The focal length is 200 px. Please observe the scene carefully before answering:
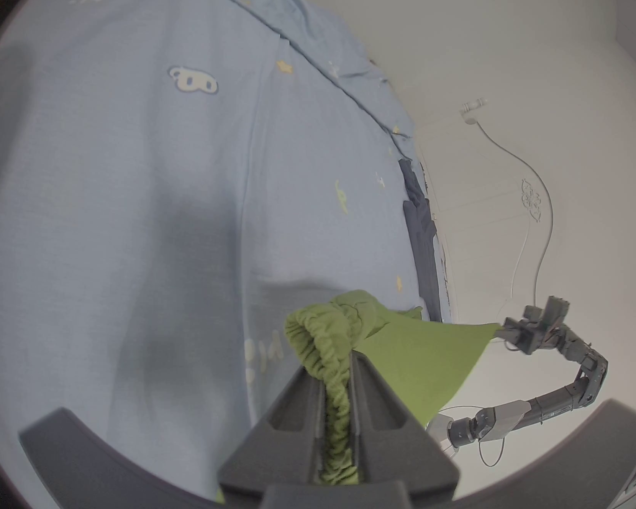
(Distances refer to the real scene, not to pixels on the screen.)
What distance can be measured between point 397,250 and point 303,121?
12.52 inches

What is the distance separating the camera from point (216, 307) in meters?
0.130

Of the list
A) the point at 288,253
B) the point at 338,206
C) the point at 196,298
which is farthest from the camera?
the point at 338,206

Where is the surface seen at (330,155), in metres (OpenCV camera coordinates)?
(0.017, -0.152, 0.286)

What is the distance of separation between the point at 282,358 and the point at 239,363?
0.133 feet

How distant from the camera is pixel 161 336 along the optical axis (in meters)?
0.099

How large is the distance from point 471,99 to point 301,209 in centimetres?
149.6

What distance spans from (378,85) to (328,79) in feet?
0.798

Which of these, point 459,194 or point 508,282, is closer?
point 508,282

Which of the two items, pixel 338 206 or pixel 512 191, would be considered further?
pixel 512 191

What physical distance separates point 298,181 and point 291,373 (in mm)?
199

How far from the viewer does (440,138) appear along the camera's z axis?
98.5 centimetres

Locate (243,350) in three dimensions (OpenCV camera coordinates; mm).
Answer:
(-57, 71, 137)

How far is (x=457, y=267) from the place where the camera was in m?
0.899

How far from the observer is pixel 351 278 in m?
0.262

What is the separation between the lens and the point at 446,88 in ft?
3.115

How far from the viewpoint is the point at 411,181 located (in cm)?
62.7

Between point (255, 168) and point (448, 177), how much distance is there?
1.173 metres

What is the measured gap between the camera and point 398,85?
1.227 metres

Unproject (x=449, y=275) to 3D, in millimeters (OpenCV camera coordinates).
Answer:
(701, 117, 926)

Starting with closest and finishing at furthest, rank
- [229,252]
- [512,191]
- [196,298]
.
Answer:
1. [196,298]
2. [229,252]
3. [512,191]

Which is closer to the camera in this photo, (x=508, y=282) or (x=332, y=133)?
(x=332, y=133)

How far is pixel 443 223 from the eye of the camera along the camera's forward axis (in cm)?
96.8
